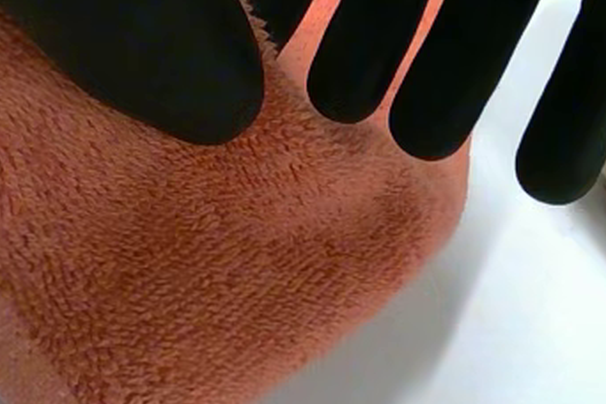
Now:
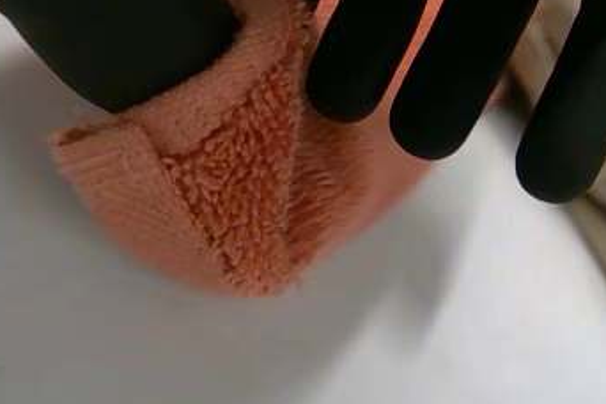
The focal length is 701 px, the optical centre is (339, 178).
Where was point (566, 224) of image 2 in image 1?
out of view
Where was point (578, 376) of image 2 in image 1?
out of view
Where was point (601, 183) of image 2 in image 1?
out of view
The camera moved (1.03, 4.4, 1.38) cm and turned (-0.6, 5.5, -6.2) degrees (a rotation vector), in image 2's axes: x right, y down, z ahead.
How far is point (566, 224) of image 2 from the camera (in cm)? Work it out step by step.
Match in image 1: out of view, so can't triangulate
Depth by eye ≈ 22.4 cm
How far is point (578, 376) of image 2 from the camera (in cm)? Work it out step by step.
Match in image 1: out of view, so can't triangulate
Depth by eye ≈ 18.7 cm
